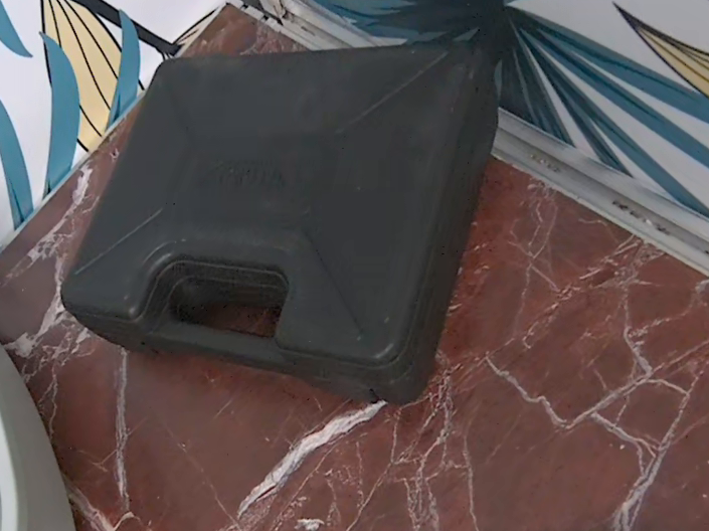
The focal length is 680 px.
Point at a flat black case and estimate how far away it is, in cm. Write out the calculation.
Pixel: (283, 214)
Opposite edges: (243, 364), (312, 51)
Size in the image = sqrt((312 - 243)**2 + (364 - 51)**2) = 321 px
Actual size ~ 18.4 cm
Distance from the camera = focal length * actual size / size in the image = 680 * 18.4 / 321 = 39.0 cm
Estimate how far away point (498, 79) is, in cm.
45.5
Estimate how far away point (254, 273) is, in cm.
38.2
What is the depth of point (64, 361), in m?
0.498
